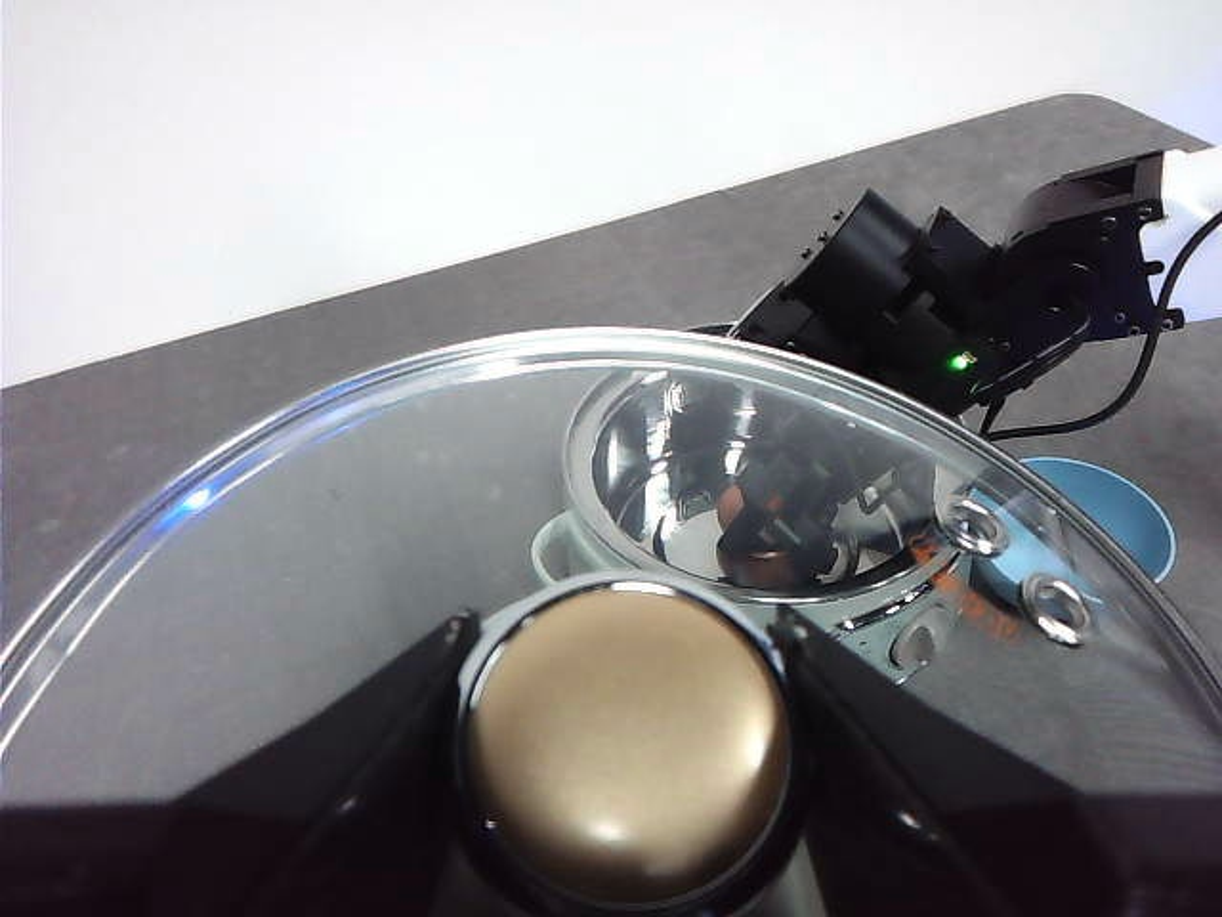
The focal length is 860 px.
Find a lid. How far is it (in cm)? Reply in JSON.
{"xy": [468, 476], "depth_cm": 18.7}
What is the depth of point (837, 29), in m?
0.939
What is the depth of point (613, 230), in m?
0.960
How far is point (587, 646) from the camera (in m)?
0.110
